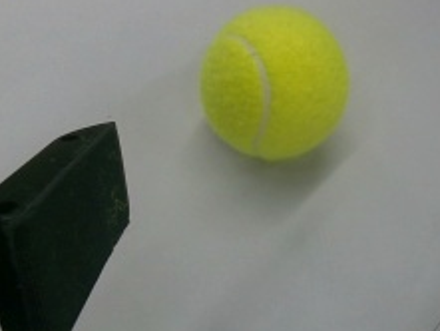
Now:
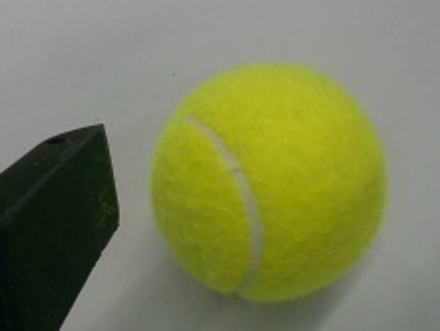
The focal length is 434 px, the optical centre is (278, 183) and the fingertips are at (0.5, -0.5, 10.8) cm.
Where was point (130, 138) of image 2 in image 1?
[170, 87]
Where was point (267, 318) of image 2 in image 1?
[277, 174]
